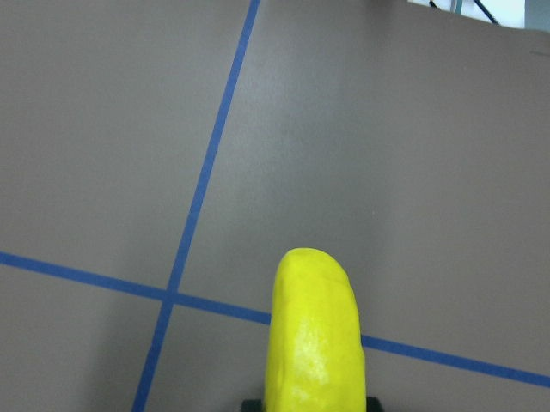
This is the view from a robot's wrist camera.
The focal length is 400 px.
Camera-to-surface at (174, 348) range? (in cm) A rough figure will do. 35
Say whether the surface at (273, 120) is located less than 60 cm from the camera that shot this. Yep.
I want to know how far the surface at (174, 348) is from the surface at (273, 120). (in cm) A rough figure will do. 25
